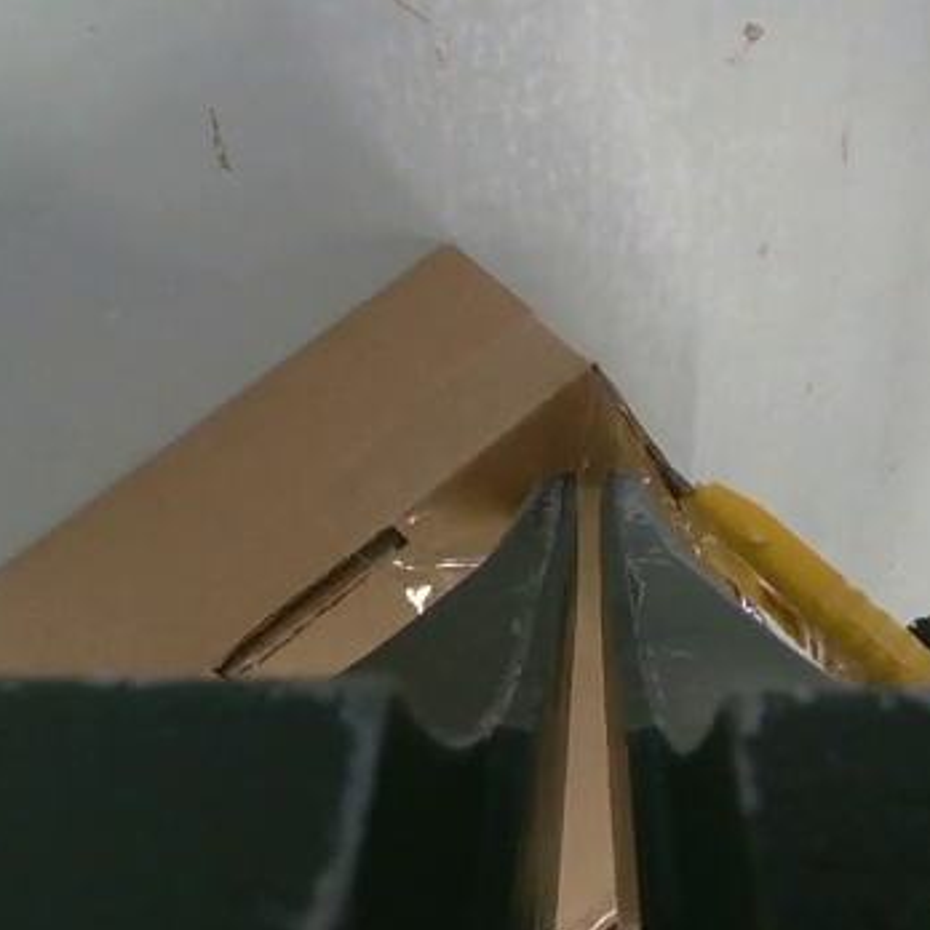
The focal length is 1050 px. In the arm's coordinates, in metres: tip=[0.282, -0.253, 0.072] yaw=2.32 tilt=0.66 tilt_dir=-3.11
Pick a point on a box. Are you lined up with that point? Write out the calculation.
Box: pixel (332, 501)
Where the gripper would land, going straight down: (568, 458)
Offset right in the picture ≈ -0.033 m
Offset up in the picture ≈ -0.003 m
Picture right, in the arm's axes = (cos(yaw), sin(yaw)) = (cos(2.32), sin(2.32)) = (-0.681, 0.732)
Picture up, in the arm's axes = (-sin(yaw), cos(yaw)) = (-0.732, -0.681)
Move = offset right × picture right + offset up × picture up = -0.033 × (-0.681, 0.732) + (-0.003) × (-0.732, -0.681) = (0.025, -0.022) m
New position = tip + move = (0.282, -0.253) + (0.025, -0.022) = (0.307, -0.275) m
Distance to move = √(0.025² + (-0.022)²) = 0.033 m
Lined up (within 0.02 m)? 0.033 ≥ 0.02, so no
